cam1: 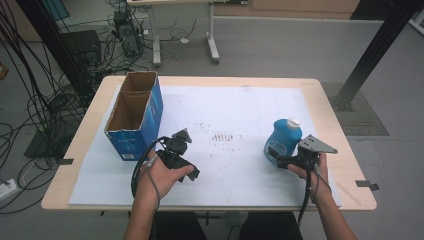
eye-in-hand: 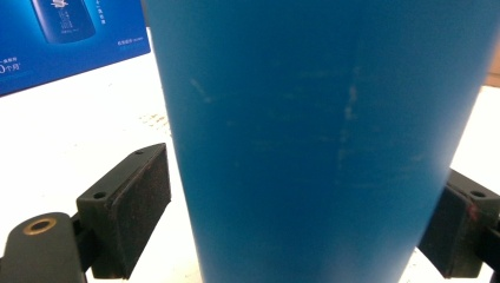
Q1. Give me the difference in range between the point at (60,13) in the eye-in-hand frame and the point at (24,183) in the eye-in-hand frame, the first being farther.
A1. Looks like 14.8 cm.

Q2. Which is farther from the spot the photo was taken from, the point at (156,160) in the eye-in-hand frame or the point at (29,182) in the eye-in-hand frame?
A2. That's the point at (29,182) in the eye-in-hand frame.

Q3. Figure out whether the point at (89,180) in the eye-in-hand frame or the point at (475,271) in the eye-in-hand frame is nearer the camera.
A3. I'd say the point at (475,271) in the eye-in-hand frame.

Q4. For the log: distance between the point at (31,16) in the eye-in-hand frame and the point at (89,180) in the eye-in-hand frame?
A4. Around 27.2 cm, point to point.

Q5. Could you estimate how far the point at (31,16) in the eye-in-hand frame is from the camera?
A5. About 32.1 cm.

